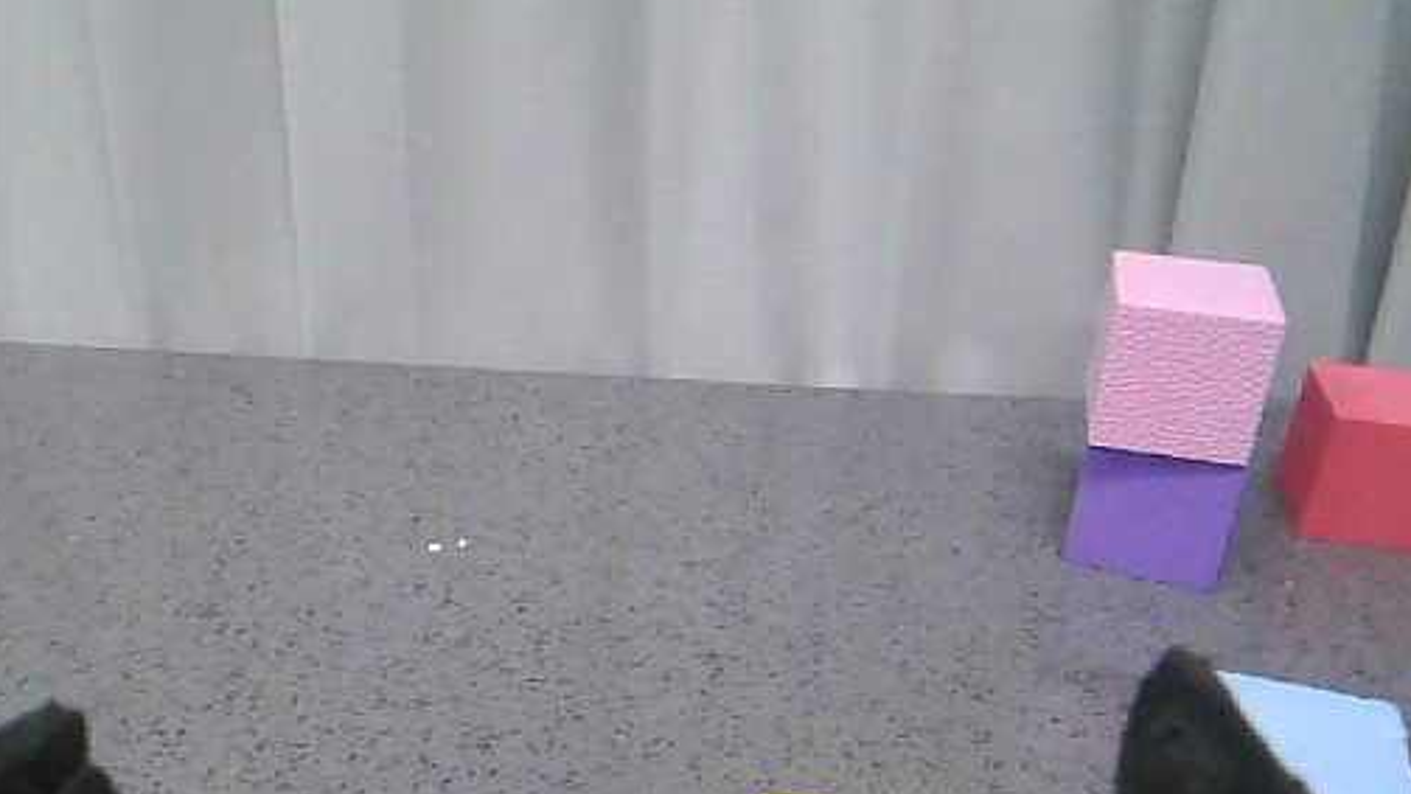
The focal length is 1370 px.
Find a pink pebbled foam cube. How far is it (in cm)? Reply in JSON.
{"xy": [1190, 329], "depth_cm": 51.4}
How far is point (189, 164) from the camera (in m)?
0.694
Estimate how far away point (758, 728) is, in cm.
48.4
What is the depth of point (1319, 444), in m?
0.594
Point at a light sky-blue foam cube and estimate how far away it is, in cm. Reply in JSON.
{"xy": [1339, 742], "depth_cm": 39.3}
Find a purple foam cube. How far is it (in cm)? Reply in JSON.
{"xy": [1151, 517], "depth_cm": 56.0}
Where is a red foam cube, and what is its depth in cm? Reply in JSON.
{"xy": [1381, 461], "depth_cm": 58.1}
